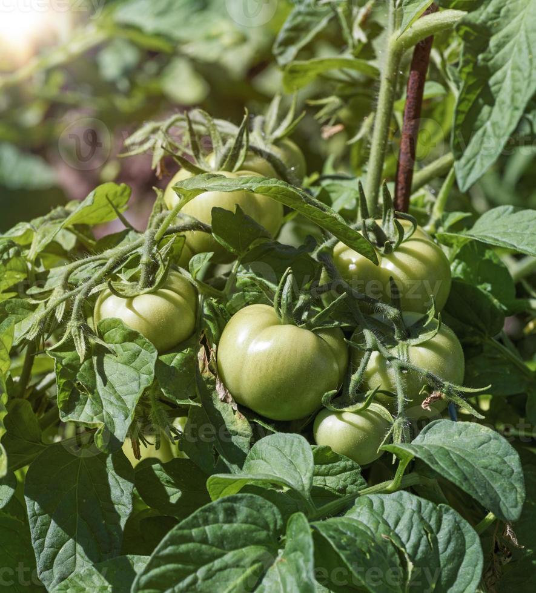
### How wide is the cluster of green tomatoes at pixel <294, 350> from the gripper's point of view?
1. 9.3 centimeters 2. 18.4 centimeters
2

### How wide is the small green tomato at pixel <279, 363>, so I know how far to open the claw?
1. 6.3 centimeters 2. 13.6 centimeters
1

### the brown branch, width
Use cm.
0.9 centimeters

